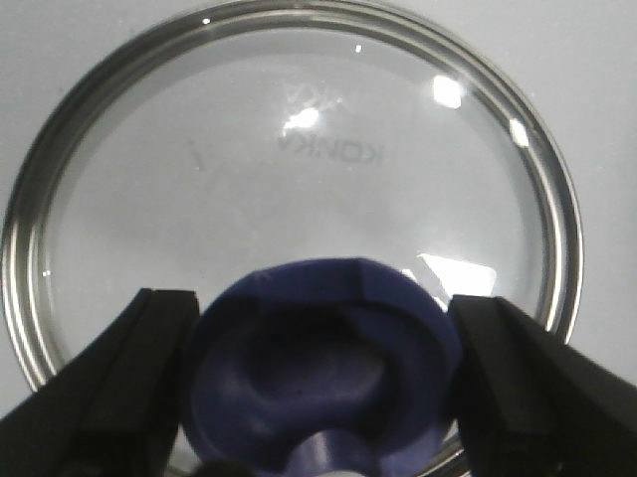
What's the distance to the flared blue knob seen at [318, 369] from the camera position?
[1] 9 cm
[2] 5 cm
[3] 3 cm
[1]
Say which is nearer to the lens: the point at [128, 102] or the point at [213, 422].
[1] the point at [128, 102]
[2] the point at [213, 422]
[2]
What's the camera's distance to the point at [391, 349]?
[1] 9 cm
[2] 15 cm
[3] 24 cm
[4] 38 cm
[1]
